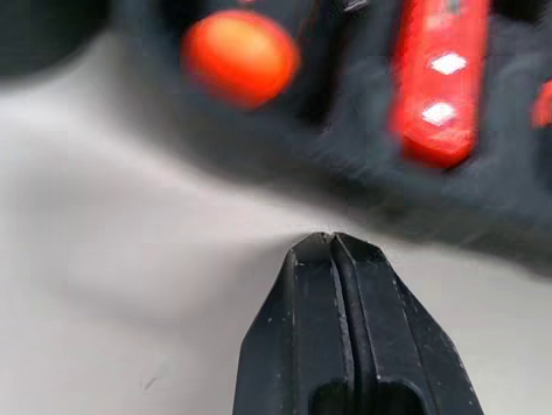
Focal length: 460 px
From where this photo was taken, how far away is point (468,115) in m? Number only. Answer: 0.092
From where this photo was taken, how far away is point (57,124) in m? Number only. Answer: 0.097
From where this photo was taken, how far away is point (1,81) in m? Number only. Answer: 0.097
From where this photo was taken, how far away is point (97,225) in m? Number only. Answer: 0.092
